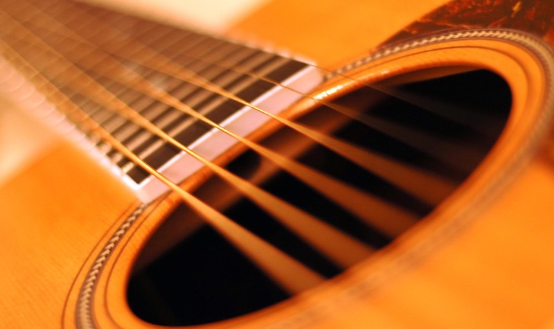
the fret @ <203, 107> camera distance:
21.4 centimetres
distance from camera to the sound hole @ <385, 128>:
19.9 centimetres
